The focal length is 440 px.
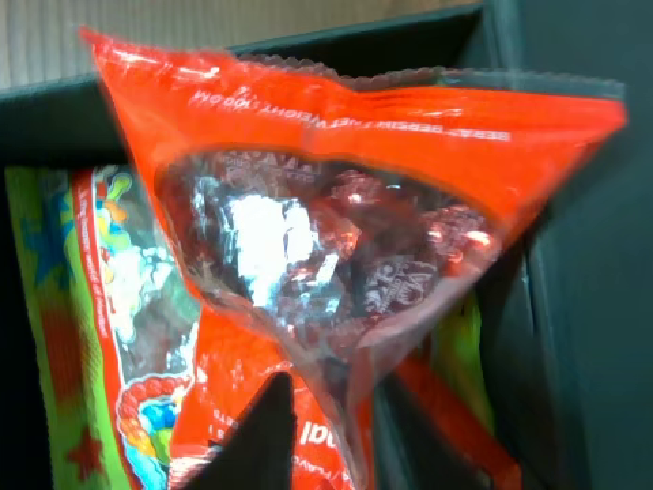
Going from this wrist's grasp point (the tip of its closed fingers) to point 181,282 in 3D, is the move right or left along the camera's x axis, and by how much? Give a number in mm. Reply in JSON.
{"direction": "left", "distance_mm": 55}

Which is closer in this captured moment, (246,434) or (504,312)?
(246,434)

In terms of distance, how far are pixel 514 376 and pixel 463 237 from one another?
59mm

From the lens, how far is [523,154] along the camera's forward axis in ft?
0.27

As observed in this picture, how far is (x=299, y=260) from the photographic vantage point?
87 mm

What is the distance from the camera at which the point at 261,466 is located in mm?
63

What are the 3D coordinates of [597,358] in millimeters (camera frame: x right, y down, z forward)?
(64, 27, 103)

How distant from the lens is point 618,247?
0.11 m

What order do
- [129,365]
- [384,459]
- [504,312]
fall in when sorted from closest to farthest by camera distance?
[384,459], [504,312], [129,365]

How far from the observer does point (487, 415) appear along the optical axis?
0.492 feet

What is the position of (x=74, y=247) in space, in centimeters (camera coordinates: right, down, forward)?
(-9.6, 0.1, 16.7)

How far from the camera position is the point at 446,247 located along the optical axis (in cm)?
8.6

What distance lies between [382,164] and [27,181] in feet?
0.50

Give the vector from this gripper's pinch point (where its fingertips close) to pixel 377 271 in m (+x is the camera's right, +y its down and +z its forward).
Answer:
(0.010, -0.029, -0.007)

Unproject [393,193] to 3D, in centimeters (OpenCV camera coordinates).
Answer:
(1.3, -1.0, 8.4)

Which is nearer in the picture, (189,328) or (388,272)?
(388,272)

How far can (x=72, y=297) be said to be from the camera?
6.70 inches

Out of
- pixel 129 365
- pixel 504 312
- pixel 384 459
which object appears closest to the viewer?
pixel 384 459

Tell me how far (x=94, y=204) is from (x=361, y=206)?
4.96 inches

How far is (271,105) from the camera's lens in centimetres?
8.3

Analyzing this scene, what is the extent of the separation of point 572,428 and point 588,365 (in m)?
0.01

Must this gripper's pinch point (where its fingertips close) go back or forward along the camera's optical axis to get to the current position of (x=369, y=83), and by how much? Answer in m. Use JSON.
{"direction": "forward", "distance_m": 0.030}

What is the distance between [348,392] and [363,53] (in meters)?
0.08

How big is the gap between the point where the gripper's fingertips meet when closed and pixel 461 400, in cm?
7.6

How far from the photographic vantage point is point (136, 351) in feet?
0.54

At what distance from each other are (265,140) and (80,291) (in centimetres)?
12.4

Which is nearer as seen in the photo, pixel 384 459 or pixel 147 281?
pixel 384 459
